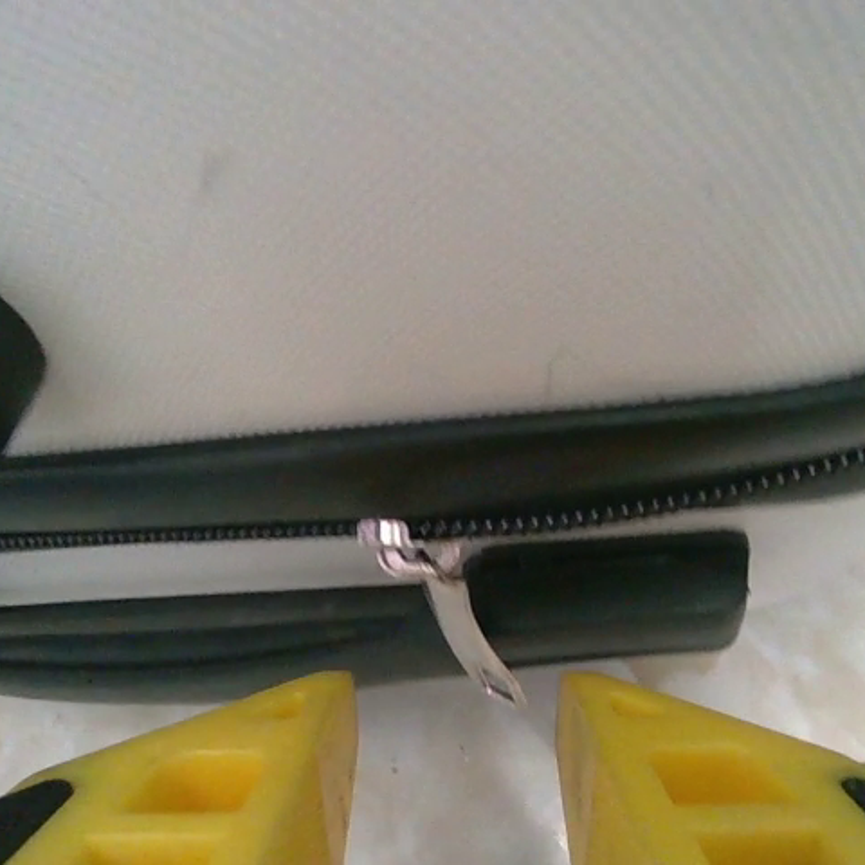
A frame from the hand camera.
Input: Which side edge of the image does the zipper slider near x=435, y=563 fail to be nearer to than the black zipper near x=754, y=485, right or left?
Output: right
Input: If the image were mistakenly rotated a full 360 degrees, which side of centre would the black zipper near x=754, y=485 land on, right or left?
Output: right
